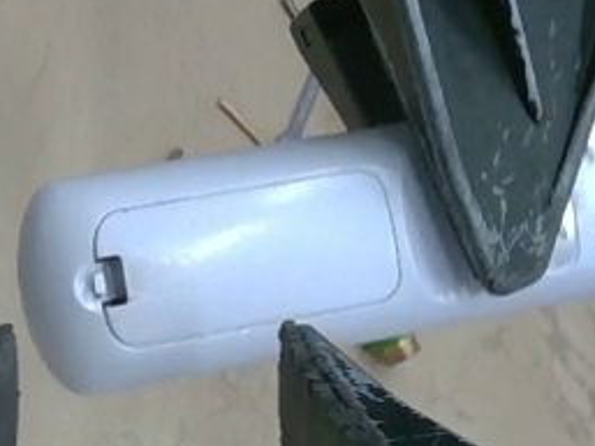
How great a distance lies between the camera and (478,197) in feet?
0.682

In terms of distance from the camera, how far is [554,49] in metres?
0.214

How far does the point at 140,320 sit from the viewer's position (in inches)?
7.66

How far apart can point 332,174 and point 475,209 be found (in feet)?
0.096

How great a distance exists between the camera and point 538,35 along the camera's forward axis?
21.3cm

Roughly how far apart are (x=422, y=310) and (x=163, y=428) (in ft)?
0.766

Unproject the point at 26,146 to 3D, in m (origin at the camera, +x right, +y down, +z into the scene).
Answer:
(-0.117, -0.033, 0.420)

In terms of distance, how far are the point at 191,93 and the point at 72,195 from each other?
0.314m

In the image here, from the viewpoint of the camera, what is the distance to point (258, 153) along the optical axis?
0.697 feet

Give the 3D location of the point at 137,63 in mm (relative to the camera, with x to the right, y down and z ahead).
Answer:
(-80, -79, 488)

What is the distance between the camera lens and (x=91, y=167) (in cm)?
44.2

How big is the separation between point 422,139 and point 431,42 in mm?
20

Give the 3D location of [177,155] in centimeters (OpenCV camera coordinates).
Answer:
(-5.9, -3.2, 48.0)

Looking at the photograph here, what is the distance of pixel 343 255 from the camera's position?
0.207 metres

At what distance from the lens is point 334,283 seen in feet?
0.679

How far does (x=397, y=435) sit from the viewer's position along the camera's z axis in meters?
0.100

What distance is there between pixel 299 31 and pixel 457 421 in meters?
0.364

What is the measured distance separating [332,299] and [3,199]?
23.4cm
